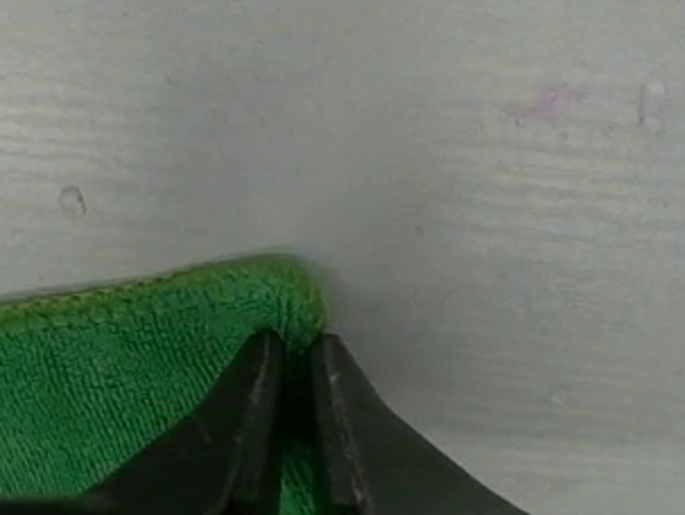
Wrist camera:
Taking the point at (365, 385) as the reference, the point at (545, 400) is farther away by 1.5 in.
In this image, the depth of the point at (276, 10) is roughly 5.0 in.
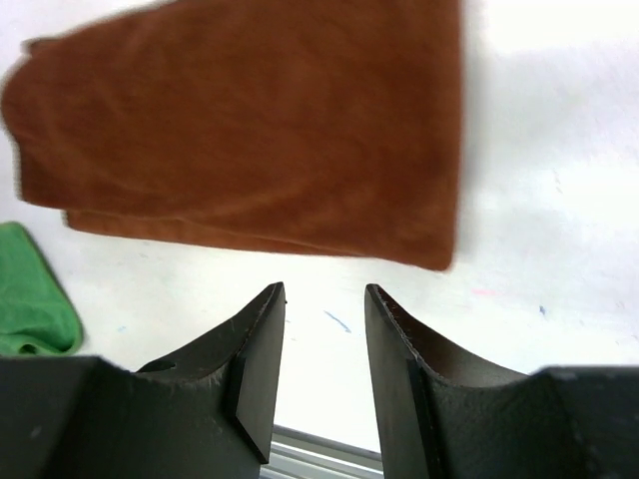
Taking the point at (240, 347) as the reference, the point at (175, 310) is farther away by 10.8 in.
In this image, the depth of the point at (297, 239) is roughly 10.0 in.
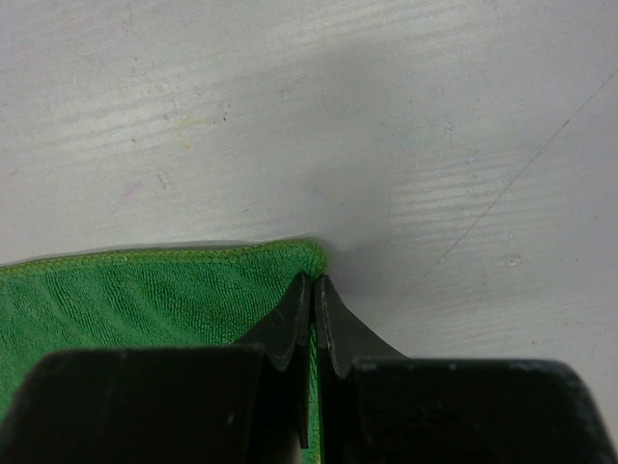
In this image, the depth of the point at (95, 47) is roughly 5.0 in.
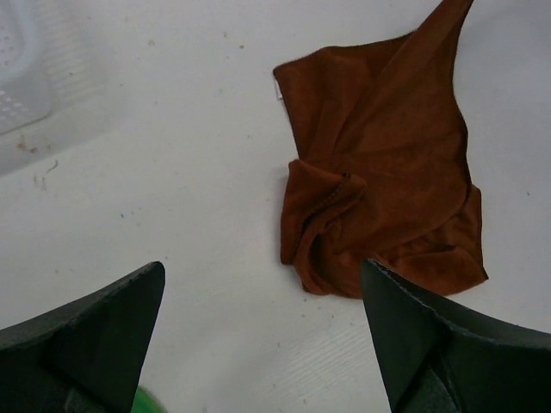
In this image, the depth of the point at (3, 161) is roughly 13.3 in.
